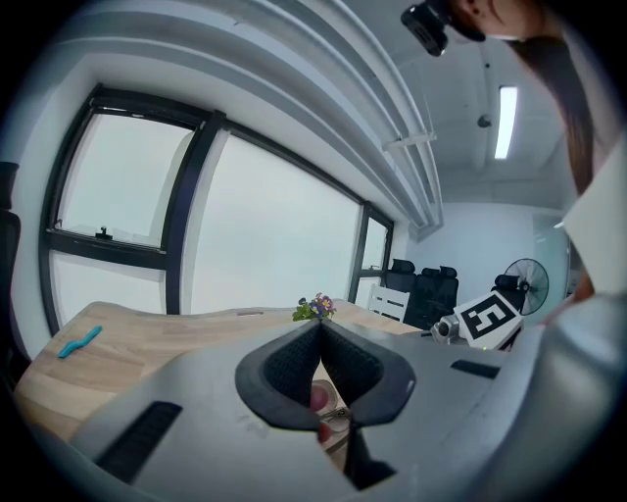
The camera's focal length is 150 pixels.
Query: The point at (x=363, y=231) and the point at (x=370, y=191): which of them is farther from the lens? Tell me briefly.
Result: the point at (x=363, y=231)
Query: For this image, is the point at (x=329, y=139) less than 50 centimeters away from the camera? Reply YES or NO.
Result: NO
Query: Quick sanity check: the point at (x=323, y=231) more than 60 centimeters out from the camera? Reply YES or NO.
Result: YES
Query: Find the distance between the point at (x=323, y=231) and the point at (x=363, y=231). Tell me briefly.
Result: Around 60 centimeters, point to point.
